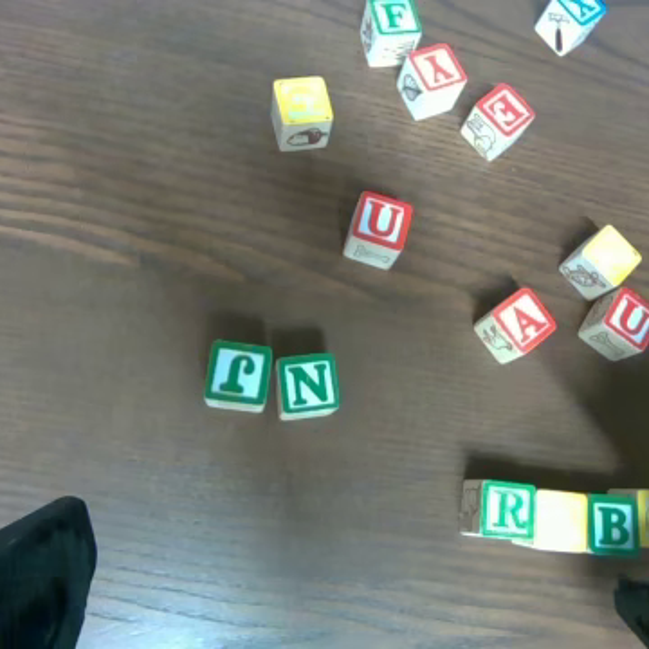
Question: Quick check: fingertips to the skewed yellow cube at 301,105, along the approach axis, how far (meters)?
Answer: 0.289 meters

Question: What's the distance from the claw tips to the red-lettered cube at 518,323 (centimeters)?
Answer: 25.2 centimeters

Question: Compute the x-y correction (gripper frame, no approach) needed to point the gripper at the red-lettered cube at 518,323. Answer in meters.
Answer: 0.083 meters right and 0.073 meters down

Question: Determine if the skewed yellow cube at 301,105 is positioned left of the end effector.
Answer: yes

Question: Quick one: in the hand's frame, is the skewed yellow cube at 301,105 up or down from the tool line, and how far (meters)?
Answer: 0.037 meters up

